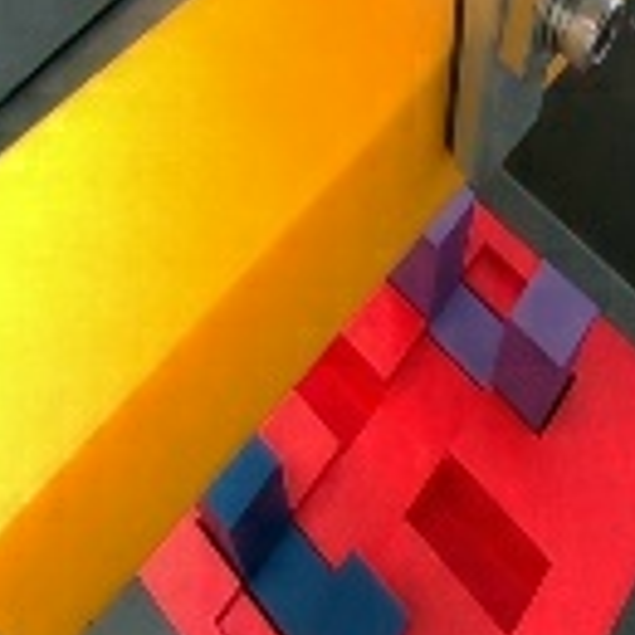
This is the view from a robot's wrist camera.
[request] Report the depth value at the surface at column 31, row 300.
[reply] 10 cm.
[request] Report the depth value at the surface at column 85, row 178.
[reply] 11 cm.
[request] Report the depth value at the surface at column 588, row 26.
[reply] 10 cm.
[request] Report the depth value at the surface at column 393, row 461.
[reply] 39 cm.
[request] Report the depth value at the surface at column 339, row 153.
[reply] 11 cm.
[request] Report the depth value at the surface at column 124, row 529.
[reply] 11 cm.
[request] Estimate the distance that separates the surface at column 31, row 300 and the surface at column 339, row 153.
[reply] 4 cm.
